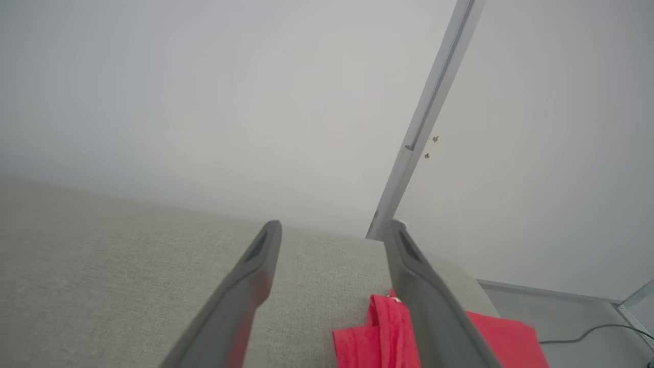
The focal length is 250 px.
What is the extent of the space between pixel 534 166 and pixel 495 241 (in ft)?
0.764

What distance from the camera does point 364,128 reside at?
18.51 inches

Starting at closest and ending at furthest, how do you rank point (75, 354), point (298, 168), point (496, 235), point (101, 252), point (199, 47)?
point (75, 354) → point (101, 252) → point (199, 47) → point (298, 168) → point (496, 235)

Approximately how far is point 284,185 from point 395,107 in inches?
10.36

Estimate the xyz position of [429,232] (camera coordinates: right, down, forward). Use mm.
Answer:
(275, 133, 673)

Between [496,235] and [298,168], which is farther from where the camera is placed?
[496,235]

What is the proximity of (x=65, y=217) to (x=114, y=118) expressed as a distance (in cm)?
19.9

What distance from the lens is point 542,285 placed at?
31.54 inches

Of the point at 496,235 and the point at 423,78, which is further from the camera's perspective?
the point at 496,235

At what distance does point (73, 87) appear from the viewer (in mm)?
396

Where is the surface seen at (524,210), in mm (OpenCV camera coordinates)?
(512, 72, 643)

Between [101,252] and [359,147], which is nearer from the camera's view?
[101,252]

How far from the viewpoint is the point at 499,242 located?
69.8cm

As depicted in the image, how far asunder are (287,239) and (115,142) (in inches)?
14.60

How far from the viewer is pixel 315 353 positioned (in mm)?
241

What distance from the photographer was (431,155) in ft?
1.834

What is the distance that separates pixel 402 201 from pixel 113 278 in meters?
0.548

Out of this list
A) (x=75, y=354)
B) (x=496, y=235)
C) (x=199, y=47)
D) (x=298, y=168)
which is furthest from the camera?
(x=496, y=235)

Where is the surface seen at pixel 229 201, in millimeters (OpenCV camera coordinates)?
(-204, 40, 535)

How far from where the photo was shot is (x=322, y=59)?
404mm

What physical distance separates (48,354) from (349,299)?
27.6 cm

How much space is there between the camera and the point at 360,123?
0.465m

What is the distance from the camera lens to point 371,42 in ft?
1.300
